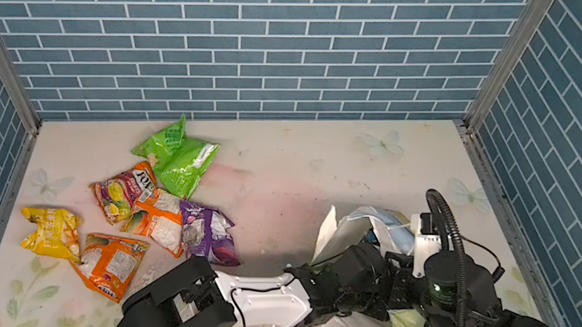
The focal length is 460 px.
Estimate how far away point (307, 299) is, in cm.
65.7
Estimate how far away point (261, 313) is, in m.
0.600
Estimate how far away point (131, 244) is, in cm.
98.5
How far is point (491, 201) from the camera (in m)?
1.103
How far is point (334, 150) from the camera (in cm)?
119.2
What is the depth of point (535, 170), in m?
1.034
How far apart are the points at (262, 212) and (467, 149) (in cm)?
59.3
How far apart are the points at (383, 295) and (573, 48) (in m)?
0.672
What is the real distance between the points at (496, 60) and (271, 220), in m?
0.683
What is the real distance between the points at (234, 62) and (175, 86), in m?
0.173
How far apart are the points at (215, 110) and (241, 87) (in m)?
0.113
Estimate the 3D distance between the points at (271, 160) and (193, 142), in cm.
21.0
